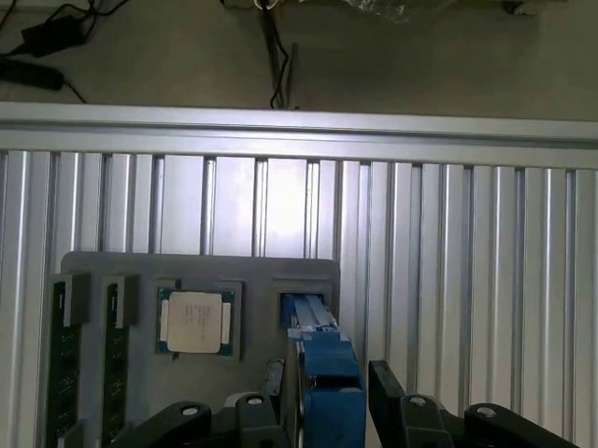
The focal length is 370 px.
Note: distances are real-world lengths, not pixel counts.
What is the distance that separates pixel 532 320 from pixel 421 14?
105.8 centimetres

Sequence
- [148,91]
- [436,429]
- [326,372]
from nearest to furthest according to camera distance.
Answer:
1. [436,429]
2. [326,372]
3. [148,91]

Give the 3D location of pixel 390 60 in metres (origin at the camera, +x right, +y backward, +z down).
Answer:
(0.287, -1.143, -0.526)

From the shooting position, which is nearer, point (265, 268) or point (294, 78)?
point (265, 268)

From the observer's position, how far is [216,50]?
44.59 inches

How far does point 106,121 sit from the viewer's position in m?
0.278

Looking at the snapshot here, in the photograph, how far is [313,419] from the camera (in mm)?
105

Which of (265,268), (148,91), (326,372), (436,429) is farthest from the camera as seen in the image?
(148,91)

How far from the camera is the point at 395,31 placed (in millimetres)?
1149

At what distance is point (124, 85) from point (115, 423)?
1118mm

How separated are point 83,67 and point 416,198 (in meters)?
1.215

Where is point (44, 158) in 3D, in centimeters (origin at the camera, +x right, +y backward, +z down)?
(-19.4, -27.8, -5.4)

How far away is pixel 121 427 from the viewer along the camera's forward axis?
0.259 m

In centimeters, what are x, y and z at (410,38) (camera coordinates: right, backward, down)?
(35.4, -114.9, -59.8)

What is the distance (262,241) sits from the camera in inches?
10.99

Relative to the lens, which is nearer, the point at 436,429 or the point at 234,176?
the point at 436,429

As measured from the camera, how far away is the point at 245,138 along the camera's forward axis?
11.04 inches

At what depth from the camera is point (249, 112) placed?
279 mm

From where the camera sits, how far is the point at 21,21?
43.69 inches

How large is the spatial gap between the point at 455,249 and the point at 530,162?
9.0 centimetres

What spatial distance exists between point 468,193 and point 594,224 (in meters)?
0.101

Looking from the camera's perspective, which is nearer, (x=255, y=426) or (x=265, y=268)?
(x=255, y=426)

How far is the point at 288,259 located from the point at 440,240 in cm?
11.7
